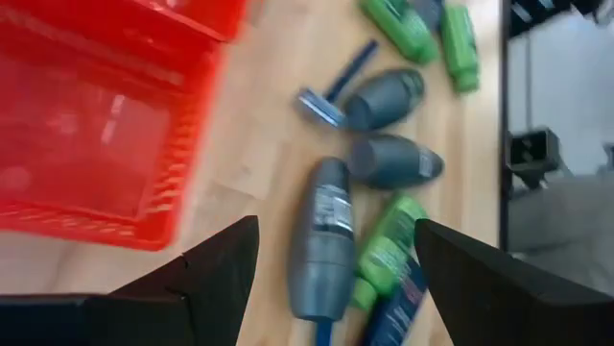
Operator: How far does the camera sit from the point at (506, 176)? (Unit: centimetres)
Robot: Approximately 36.4 cm.
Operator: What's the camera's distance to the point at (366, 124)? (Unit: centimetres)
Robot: The point at (366, 124) sits about 23.6 cm away.
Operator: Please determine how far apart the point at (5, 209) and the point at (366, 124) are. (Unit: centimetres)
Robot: About 21.6 cm.
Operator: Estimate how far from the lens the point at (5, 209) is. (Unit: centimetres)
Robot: Depth: 14.7 cm.
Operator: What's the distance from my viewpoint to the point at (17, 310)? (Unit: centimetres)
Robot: Roughly 3.5 cm.
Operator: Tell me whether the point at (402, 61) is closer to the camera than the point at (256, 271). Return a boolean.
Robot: False
